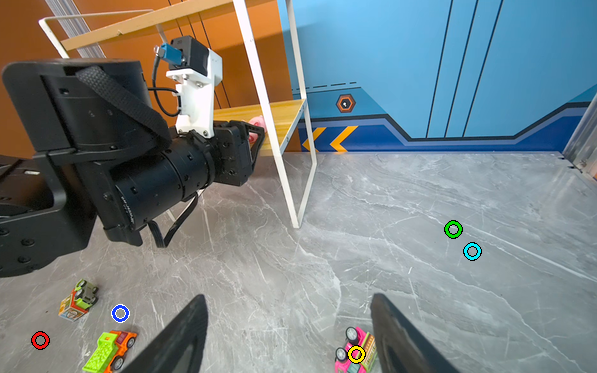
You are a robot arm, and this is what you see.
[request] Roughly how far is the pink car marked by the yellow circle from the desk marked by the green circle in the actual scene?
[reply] Around 9.7 inches.
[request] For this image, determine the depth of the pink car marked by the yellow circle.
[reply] Around 9.2 inches.
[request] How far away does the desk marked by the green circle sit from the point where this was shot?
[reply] Around 14.0 inches.
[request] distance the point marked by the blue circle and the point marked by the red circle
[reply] Around 4.9 inches.
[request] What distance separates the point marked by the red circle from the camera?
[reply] Around 12.7 inches.
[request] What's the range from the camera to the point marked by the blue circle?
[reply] Around 13.2 inches.
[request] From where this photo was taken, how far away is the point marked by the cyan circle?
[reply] Around 12.7 inches.
